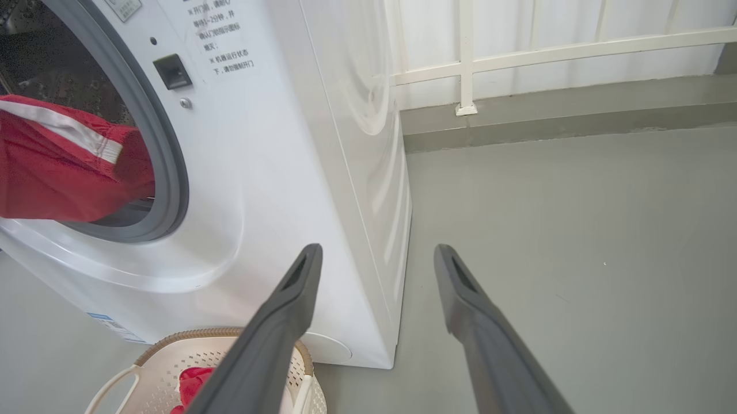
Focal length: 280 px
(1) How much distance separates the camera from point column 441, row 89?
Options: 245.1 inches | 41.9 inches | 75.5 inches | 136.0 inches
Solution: 41.9 inches
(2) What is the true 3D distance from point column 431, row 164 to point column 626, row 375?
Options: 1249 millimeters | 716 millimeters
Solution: 716 millimeters
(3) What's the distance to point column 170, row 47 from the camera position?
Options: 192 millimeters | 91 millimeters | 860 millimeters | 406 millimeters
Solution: 192 millimeters
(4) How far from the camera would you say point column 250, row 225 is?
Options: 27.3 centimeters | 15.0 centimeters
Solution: 27.3 centimeters
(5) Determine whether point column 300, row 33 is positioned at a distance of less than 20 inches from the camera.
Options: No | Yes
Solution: Yes
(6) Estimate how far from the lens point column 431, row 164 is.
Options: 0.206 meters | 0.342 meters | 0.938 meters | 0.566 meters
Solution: 0.938 meters
